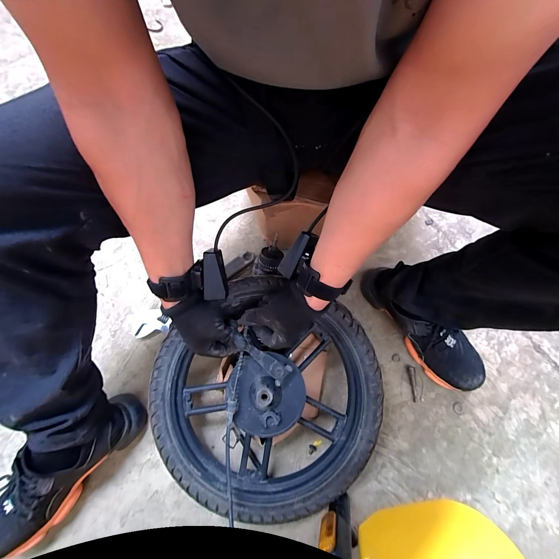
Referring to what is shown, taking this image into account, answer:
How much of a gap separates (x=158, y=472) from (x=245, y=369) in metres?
0.266

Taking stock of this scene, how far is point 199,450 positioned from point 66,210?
15.57 inches

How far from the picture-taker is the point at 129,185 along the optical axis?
248 mm

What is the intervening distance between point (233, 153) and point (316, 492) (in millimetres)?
502

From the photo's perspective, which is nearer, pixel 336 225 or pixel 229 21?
pixel 229 21

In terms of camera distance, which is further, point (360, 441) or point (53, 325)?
point (360, 441)

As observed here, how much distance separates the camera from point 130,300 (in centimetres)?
58.0

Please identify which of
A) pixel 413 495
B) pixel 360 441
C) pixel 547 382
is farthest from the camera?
pixel 547 382

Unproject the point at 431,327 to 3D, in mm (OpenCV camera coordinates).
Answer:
(258, 82, 445)

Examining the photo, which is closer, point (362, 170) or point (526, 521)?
point (362, 170)

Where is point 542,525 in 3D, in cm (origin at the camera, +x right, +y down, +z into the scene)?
(43.9, 41.0, 43.5)

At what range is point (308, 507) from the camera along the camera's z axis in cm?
39.5

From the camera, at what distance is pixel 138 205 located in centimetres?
26.1

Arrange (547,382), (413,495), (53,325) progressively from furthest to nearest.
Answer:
(547,382)
(413,495)
(53,325)

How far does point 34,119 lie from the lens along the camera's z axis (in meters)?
0.239

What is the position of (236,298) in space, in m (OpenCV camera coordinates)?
(-0.074, 0.032, 0.447)

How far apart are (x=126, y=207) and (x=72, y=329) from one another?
0.614 ft

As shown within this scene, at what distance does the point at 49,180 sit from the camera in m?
0.253

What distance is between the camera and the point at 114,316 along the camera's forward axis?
1.860 ft

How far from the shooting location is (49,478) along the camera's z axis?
1.256ft

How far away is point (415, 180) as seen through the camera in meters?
0.216

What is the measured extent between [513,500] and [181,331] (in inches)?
24.56

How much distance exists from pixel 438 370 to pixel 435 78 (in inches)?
18.31
